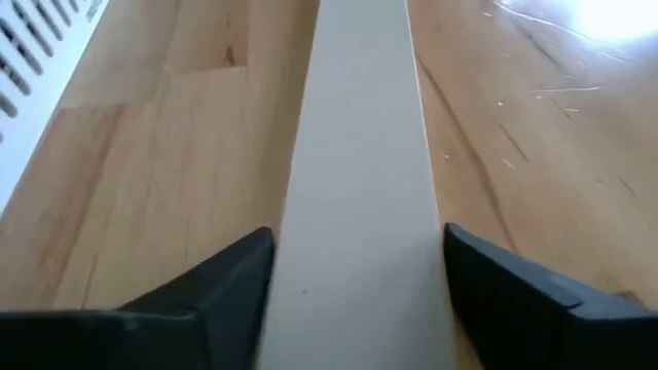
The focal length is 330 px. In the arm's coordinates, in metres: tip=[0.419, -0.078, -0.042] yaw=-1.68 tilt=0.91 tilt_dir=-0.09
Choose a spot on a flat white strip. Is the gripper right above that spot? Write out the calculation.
Flat white strip: pixel (355, 154)
Where the gripper would land: (361, 242)
Error right in the picture ≈ -0.002 m
Error up in the picture ≈ 0.029 m
Picture right, in the arm's axes = (cos(yaw), sin(yaw)) = (cos(-1.68), sin(-1.68)) = (-0.109, -0.994)
Picture up, in the arm's axes = (-sin(yaw), cos(yaw)) = (0.994, -0.109)
Move = error right · picture right + error up · picture up = -0.002 · (-0.109, -0.994) + 0.029 · (0.994, -0.109) = (0.029, -0.001) m
Target = tip + move = (0.419, -0.078) + (0.029, -0.001) = (0.448, -0.079) m
Length of the move = √(0.029² + (-0.001)²) = 0.029 m
Lined up (within 0.02 m)? 0.029 ≥ 0.02, so no
